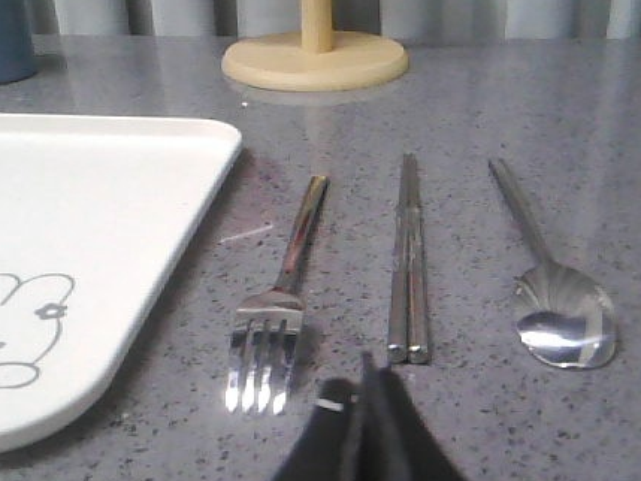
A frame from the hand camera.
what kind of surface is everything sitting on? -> a speckled grey countertop
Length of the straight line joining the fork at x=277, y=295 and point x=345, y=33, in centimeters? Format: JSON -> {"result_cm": 42.4}
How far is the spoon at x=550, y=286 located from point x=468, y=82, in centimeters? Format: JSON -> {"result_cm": 28.7}
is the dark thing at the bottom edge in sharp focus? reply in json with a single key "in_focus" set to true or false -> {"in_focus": false}
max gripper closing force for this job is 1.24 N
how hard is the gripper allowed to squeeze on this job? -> it can squeeze with up to 1.24 N.
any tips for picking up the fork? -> grip it across the middle of its handle and keep clear of the tines.
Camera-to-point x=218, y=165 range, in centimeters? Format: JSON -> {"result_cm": 40.3}
